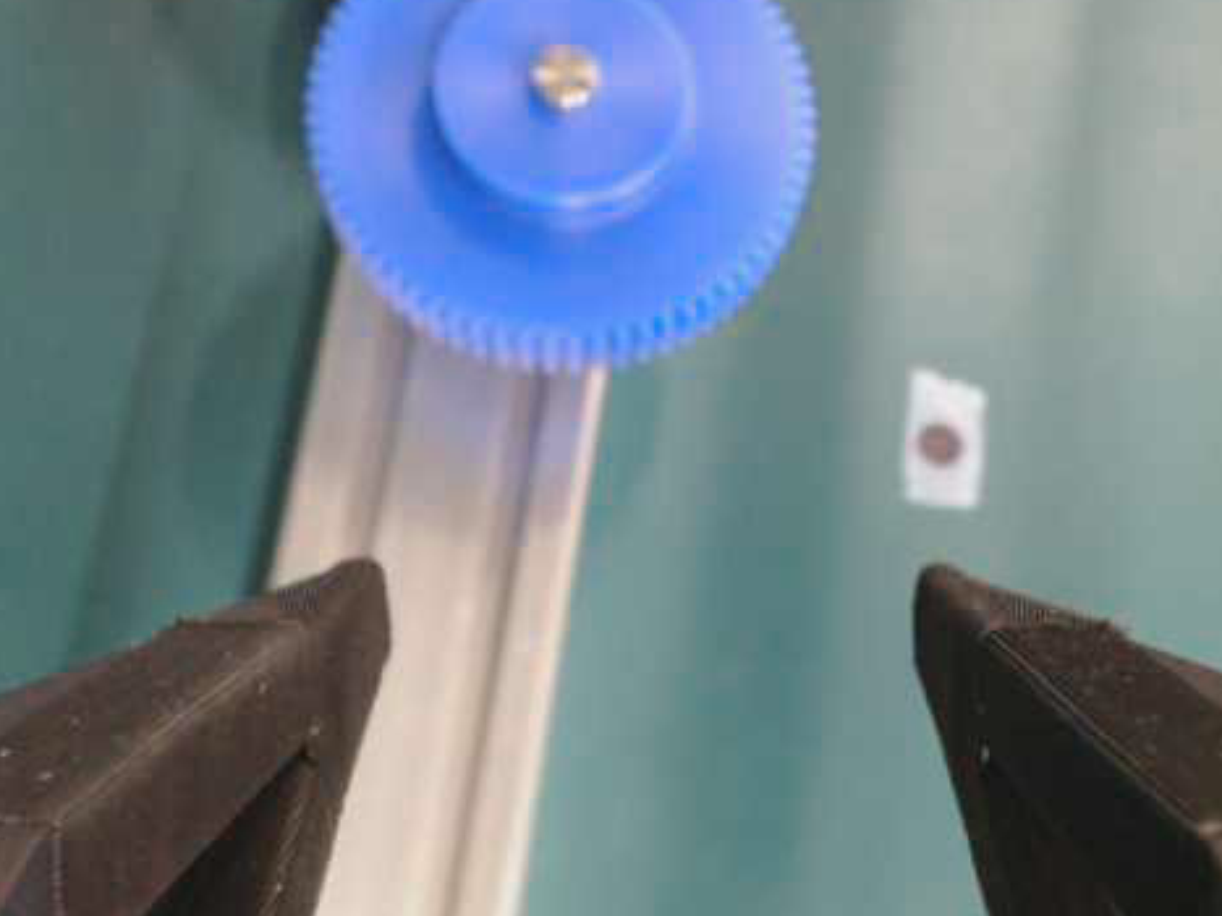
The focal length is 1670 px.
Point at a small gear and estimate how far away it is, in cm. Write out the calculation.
Position in the image: (561, 108)
Edges: (310, 143), (812, 143)
Size in the image = 812 - 310 = 502 px
Real size ≈ 9.6 cm
Distance = focal length × real size / size in the image = 1670 × 9.6 / 502 = 31.9 cm
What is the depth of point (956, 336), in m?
0.40
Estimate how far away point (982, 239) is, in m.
0.41
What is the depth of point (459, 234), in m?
0.31
